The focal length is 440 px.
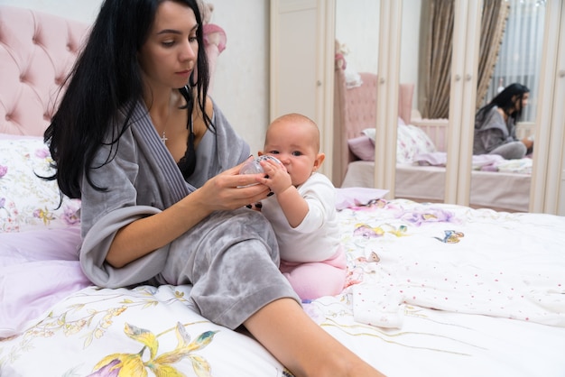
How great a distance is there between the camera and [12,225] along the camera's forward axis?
1202 mm

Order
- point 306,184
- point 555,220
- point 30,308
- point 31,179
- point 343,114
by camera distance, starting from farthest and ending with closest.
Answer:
point 343,114, point 555,220, point 31,179, point 306,184, point 30,308

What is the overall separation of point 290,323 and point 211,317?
0.16 metres

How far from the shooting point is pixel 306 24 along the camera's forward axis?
10.5 ft

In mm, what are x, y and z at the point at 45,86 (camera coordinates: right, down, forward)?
(-938, -405, 1724)

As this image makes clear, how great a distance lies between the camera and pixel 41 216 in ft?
4.17

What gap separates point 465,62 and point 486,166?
2.18 feet

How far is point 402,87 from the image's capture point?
116 inches

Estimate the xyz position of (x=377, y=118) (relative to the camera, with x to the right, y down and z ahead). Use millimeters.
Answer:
(663, -487, 3031)

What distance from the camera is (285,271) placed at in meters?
1.05

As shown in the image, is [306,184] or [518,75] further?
[518,75]

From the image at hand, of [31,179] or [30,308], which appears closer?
[30,308]

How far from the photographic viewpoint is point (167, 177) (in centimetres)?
103

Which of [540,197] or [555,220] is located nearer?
[555,220]

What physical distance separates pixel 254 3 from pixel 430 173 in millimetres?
1791

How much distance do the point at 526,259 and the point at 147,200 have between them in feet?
3.29

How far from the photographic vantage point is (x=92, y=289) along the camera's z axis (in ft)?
2.99

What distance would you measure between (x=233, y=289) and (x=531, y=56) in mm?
2604

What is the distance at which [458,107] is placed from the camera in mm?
2785

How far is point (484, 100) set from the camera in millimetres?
2727

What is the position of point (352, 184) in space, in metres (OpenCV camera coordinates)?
(0.50, -0.03, 3.13)

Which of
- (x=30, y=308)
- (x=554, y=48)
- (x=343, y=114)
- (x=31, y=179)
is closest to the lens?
(x=30, y=308)

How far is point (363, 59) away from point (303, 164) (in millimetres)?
2174
